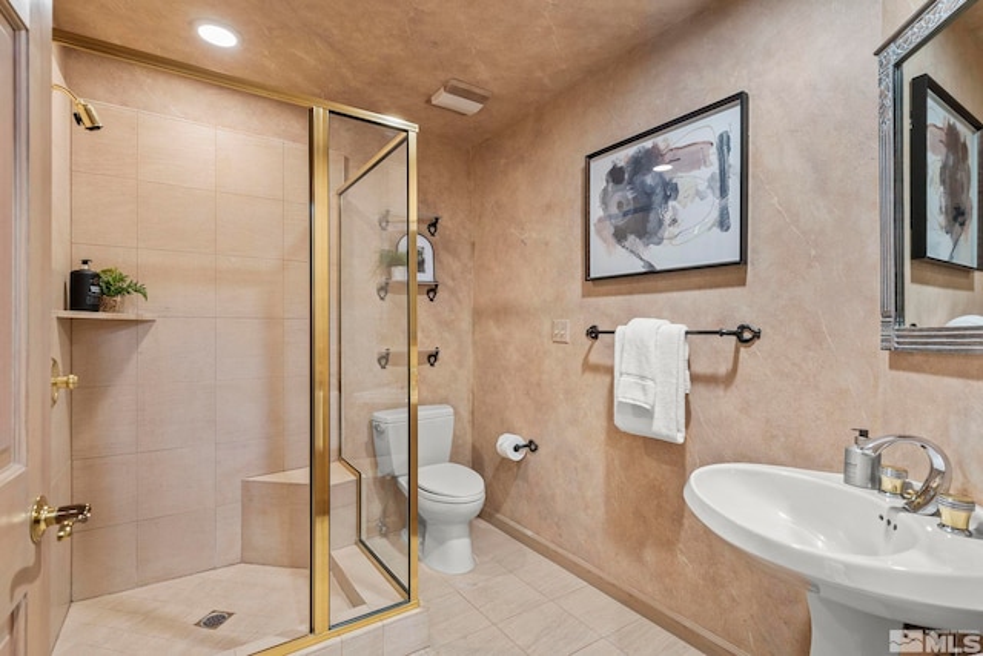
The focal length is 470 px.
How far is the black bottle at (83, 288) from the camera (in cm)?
179.5
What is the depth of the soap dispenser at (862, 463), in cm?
120.6
